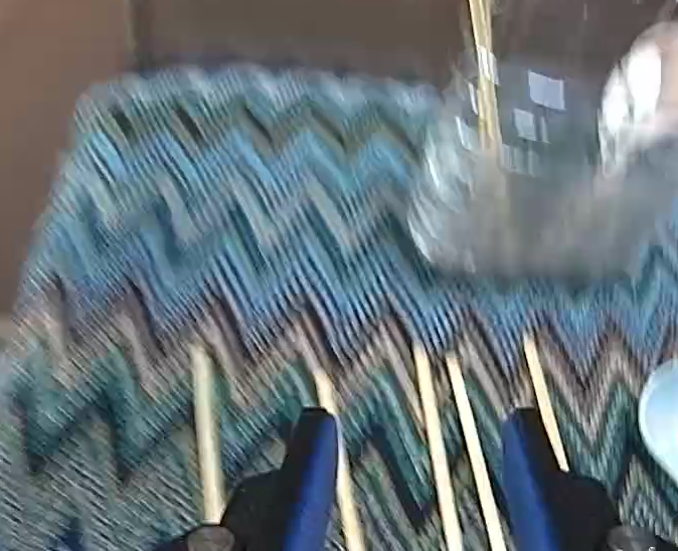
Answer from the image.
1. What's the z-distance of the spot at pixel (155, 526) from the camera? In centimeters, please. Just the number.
23.5
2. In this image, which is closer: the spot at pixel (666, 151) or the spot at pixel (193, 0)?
spot at pixel (666, 151)
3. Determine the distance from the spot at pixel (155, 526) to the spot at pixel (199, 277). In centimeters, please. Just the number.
12.7
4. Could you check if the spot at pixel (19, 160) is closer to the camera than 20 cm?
No
